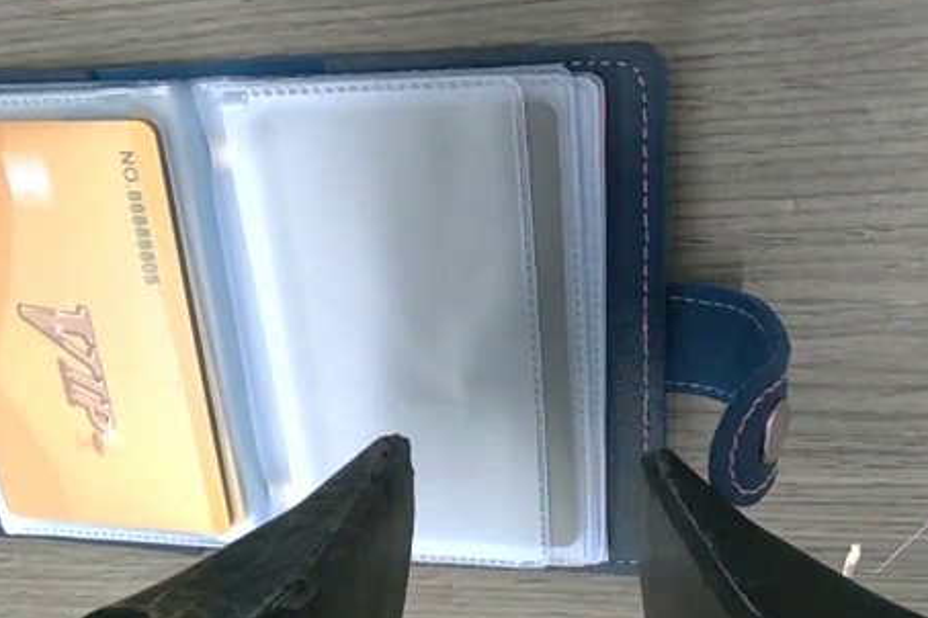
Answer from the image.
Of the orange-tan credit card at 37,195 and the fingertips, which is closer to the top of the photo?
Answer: the orange-tan credit card at 37,195
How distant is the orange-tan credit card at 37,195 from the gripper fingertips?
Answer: around 10.3 cm
